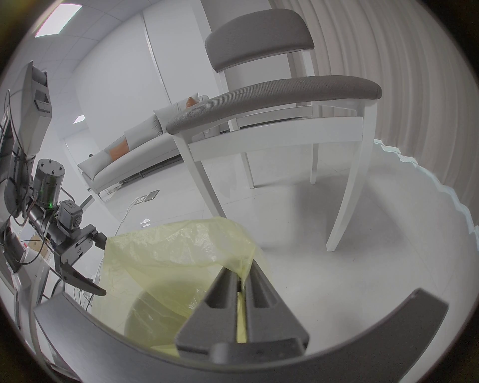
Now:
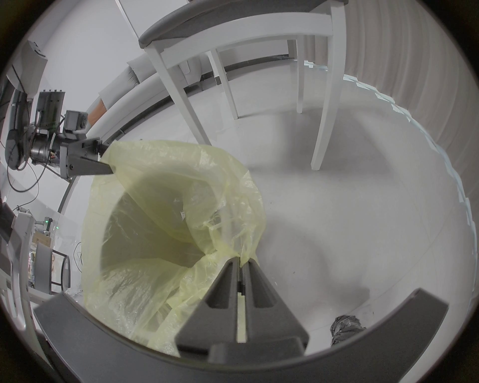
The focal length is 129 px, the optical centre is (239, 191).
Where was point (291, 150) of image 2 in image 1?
[307, 229]
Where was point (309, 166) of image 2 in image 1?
[324, 247]
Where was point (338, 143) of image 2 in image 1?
[352, 217]
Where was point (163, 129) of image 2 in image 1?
[181, 184]
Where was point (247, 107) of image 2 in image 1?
[263, 174]
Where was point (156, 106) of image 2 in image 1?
[176, 157]
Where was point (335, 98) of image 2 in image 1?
[355, 196]
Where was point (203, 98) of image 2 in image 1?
[221, 159]
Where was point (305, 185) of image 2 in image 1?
[320, 269]
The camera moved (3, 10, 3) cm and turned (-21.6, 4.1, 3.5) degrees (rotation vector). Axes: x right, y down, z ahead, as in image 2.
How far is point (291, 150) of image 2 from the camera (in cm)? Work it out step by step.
In image 1: (307, 229)
Lens distortion: too large to triangulate
Depth by eye ≈ 43.9 cm
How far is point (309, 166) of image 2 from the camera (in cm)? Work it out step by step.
In image 1: (324, 247)
Lens distortion: too large to triangulate
Depth by eye ≈ 38.6 cm
